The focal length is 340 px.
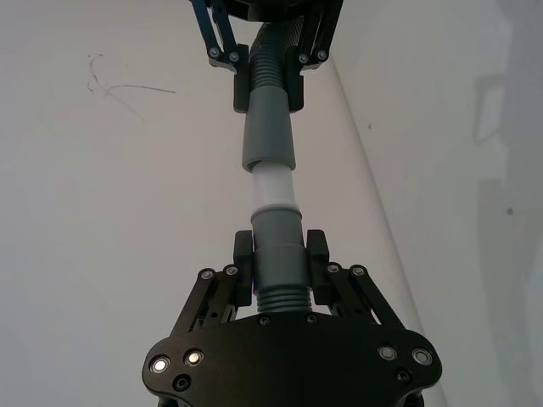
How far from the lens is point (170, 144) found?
49.2 centimetres

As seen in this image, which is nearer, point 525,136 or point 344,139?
point 525,136

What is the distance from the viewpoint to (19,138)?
1.466 feet

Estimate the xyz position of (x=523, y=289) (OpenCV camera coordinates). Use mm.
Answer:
(202, 68, 264)

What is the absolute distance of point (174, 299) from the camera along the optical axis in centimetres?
40.2

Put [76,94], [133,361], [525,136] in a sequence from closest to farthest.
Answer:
[525,136]
[133,361]
[76,94]

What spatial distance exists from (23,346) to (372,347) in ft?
1.352

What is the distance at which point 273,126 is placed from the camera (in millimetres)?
168

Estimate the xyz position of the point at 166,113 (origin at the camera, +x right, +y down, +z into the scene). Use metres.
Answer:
(-0.160, -0.141, 0.512)

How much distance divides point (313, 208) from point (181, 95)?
27.7cm

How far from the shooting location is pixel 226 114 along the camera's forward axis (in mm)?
535

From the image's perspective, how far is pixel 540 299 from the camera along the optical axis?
9.89 inches

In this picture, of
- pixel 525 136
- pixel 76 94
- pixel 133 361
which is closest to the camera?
pixel 525 136

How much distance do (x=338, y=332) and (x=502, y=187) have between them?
268 millimetres

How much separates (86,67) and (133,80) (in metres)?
0.074

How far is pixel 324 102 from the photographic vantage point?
1.851 feet

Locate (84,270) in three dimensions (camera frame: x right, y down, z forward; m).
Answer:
(-0.225, 0.079, 0.401)

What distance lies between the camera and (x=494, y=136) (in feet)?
0.965

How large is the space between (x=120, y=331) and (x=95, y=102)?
332 millimetres

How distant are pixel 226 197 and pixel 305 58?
1.060 feet

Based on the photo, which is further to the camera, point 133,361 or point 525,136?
point 133,361

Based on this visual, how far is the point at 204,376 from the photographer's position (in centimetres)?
9.3
